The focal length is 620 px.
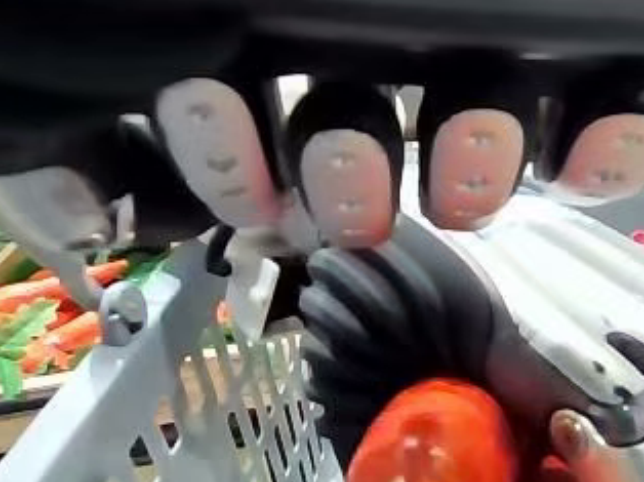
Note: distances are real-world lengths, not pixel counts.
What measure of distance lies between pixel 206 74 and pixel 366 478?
10.0cm

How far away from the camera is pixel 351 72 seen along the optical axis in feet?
0.25

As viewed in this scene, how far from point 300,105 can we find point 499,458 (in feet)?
0.32

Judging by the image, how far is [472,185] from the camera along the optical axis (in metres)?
0.08

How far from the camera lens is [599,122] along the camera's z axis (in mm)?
71

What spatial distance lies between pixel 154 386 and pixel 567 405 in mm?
112

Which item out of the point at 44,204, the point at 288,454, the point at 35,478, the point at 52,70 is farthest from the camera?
the point at 288,454

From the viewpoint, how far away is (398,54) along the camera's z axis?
0.07 meters

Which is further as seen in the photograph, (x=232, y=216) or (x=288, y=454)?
(x=288, y=454)

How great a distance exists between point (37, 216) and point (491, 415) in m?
0.10

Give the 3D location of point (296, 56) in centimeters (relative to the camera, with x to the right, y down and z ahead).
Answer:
(-0.3, -2.2, 7.4)

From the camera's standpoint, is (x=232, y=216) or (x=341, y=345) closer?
(x=232, y=216)

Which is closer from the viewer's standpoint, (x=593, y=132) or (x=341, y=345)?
(x=593, y=132)

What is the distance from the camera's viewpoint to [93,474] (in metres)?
0.15

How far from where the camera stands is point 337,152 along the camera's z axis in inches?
3.12

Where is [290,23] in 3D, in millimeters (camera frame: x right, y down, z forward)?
(-3, -24, 68)

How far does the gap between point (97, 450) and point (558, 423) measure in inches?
4.34

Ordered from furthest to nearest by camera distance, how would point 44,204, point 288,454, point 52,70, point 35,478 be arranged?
point 288,454
point 35,478
point 44,204
point 52,70

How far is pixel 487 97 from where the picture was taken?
0.07m

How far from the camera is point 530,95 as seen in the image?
0.07 meters

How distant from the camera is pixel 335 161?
3.17 inches

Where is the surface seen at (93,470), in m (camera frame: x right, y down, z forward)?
(-0.055, 0.056, 0.154)
